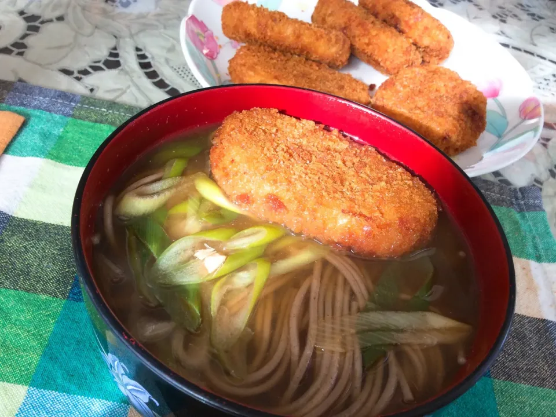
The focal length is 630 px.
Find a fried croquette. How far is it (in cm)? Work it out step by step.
Position in the image: (321, 183)
Edge pixels: (214, 139), (432, 230)
Size in the image = sqrt((432 - 214)**2 + (230 - 139)**2) = 236 px
Real size ~ 8.6 cm
Distance from the camera = focal length * real size / size in the image = 630 * 8.6 / 236 = 23.0 cm
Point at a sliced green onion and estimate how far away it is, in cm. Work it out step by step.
Position in the image: (390, 329)
Edge pixels: (317, 332), (470, 327)
Size in the image = sqrt((470 - 317)**2 + (332 - 327)**2) = 153 px
Real size ~ 4.8 cm
Distance from the camera = focal length * real size / size in the image = 630 * 4.8 / 153 = 19.8 cm
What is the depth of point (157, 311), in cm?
18.9
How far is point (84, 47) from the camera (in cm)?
32.9
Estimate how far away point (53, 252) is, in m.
0.23
